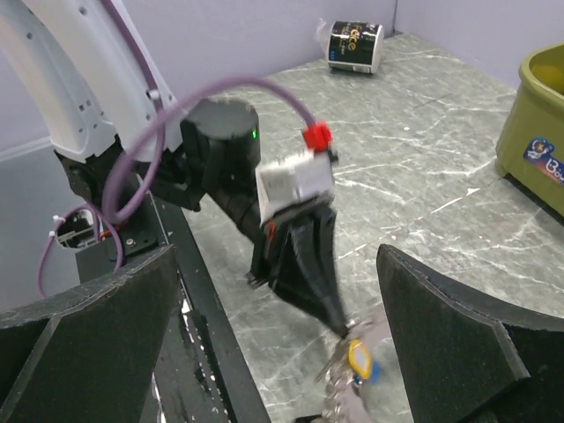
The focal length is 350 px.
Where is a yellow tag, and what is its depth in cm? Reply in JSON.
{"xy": [359, 354], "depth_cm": 31.8}
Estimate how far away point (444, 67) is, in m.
0.786
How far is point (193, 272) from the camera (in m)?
0.485
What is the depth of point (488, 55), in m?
0.743
